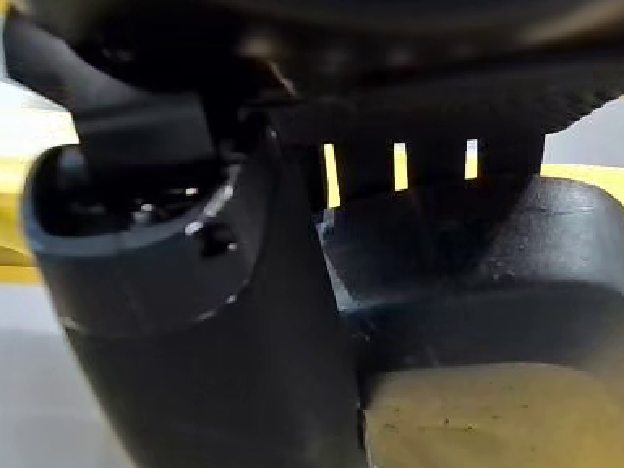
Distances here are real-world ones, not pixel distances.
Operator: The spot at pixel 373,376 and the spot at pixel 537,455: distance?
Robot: Looks like 4.0 cm.
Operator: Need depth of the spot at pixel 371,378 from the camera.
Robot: That's 8.5 cm.
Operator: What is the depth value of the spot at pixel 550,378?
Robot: It's roughly 7.9 cm from the lens.
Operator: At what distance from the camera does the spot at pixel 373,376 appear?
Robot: It's 8.5 cm away.
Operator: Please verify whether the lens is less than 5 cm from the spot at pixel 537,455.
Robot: no
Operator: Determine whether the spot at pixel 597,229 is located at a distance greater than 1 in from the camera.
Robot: yes
